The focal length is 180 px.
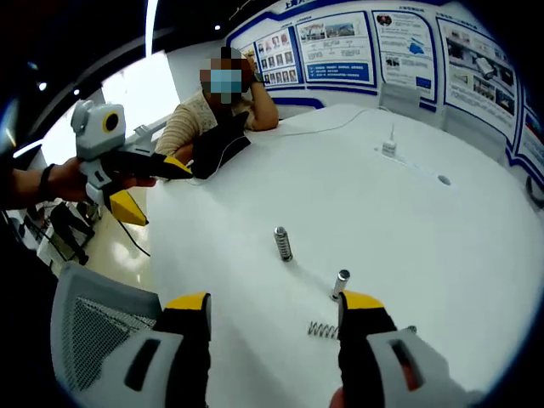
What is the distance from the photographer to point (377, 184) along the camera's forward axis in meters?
0.32

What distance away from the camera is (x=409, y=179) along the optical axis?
30.8cm

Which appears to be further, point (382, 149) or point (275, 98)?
point (275, 98)

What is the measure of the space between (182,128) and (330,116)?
0.63 meters

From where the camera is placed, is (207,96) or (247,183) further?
(207,96)

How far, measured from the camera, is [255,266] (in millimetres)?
237

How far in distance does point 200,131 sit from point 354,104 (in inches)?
86.16

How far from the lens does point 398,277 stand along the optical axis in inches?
7.03

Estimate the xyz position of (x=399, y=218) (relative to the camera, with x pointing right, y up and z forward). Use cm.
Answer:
(20.6, -1.2, 24.5)

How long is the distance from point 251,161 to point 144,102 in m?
4.15

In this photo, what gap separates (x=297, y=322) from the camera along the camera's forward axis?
0.17 metres

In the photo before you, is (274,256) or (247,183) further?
(247,183)

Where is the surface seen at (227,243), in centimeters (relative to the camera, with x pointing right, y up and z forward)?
(-7.7, -5.3, 27.7)

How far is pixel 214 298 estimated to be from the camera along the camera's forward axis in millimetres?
208

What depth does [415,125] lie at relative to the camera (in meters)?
0.57

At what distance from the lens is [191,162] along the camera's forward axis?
42.4 centimetres

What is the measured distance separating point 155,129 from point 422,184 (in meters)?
1.28

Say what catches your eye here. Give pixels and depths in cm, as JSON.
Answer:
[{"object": "sprung pin", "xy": [282, 243], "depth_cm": 20.9}]
